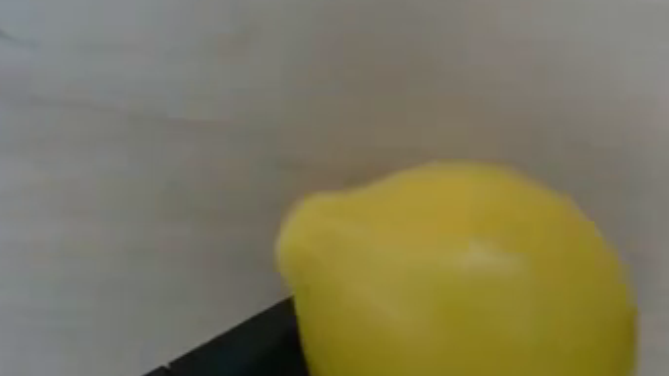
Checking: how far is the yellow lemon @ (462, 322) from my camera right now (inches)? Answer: Around 3.3 inches.
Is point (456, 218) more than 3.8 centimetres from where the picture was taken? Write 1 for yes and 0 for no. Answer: 1
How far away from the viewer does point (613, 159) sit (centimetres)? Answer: 10.8 centimetres or so.
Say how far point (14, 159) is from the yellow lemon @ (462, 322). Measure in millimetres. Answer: Somewhere around 73 millimetres.
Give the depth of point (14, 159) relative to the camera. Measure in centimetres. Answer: Around 10.7 centimetres.
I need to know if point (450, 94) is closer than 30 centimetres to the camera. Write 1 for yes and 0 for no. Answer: 1
